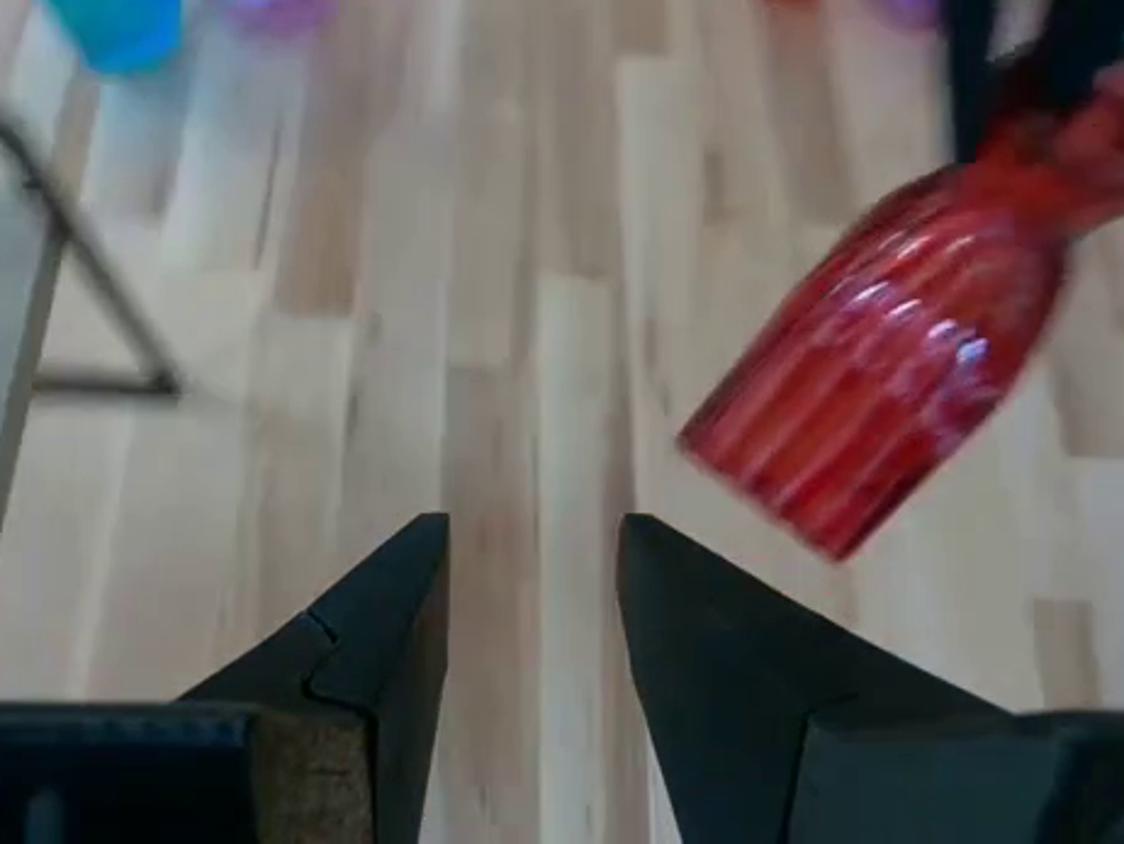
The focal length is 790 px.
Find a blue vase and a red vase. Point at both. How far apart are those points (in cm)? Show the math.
Blue vase: pixel (142, 18), depth ≈ 37.1 cm
Red vase: pixel (872, 378), depth ≈ 16.2 cm
Difference in the image plane ≈ 29.9 cm
Depth difference = 37.1 - 16.2 = 20.9 cm
Straight-line distance = √(difference in the image plane² + depth difference²) = √(29.9² + 20.9²) = 36.5 cm
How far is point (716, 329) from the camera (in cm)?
38.8
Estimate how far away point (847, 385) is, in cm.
16.6
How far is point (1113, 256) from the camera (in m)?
0.43
